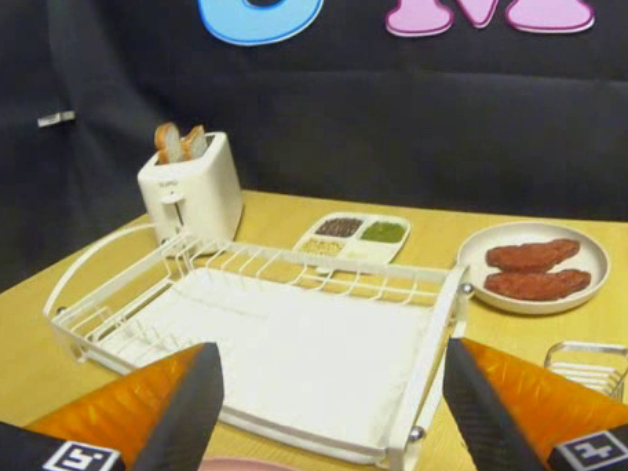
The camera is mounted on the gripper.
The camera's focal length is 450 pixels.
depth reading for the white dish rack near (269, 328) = 50.0cm.
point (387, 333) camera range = 46.3cm.
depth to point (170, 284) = 62.1cm.
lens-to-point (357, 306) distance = 51.6cm.
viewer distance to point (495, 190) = 75.2cm.
